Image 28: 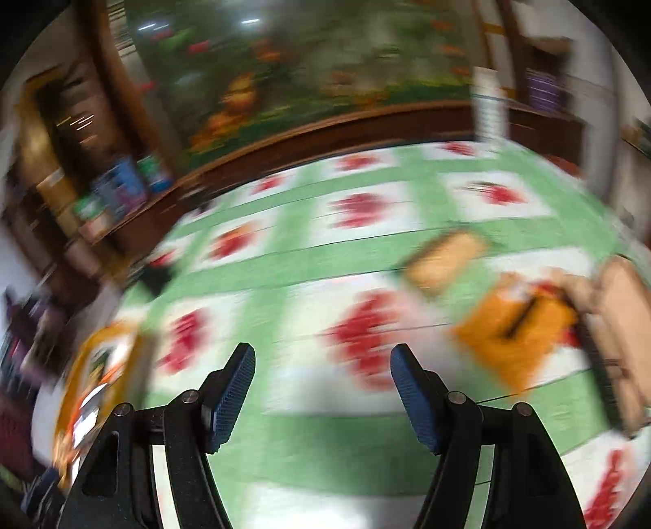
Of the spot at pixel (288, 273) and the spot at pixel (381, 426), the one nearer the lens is the spot at pixel (381, 426).
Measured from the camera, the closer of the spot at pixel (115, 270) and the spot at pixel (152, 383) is the spot at pixel (152, 383).
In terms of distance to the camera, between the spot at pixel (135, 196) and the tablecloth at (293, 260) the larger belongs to the spot at pixel (135, 196).
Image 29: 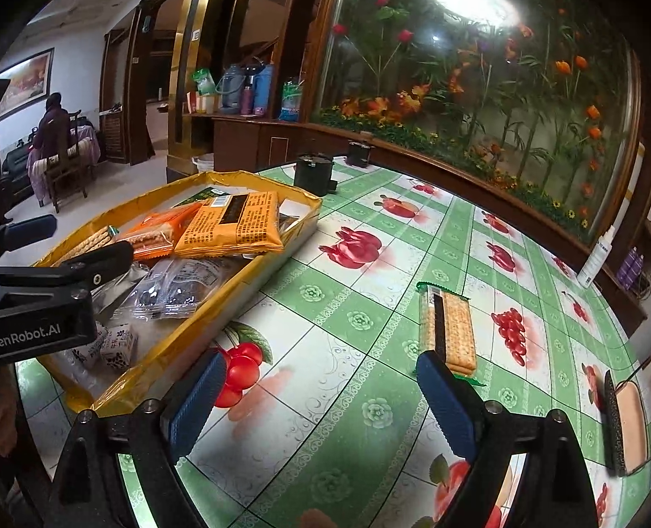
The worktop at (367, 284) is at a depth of 0.251 metres.
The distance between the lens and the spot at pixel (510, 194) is 1.016 metres.
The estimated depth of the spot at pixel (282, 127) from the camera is 1.341 metres.
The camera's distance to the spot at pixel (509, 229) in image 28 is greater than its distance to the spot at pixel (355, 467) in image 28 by 0.092 metres.
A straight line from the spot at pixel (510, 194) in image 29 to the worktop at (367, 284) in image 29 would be 1.220 metres long.
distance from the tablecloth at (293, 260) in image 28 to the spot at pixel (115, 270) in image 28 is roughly 2.193 metres
